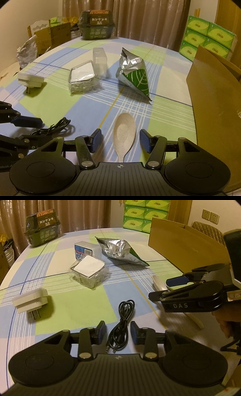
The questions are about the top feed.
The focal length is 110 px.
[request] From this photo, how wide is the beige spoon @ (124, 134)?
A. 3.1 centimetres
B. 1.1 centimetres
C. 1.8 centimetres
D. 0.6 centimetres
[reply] A
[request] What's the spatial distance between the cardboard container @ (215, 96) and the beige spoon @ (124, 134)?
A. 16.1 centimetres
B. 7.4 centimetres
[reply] A
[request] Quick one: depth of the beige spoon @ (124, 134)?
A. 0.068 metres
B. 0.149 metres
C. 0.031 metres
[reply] B
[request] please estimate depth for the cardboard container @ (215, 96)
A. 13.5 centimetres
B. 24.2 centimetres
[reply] A
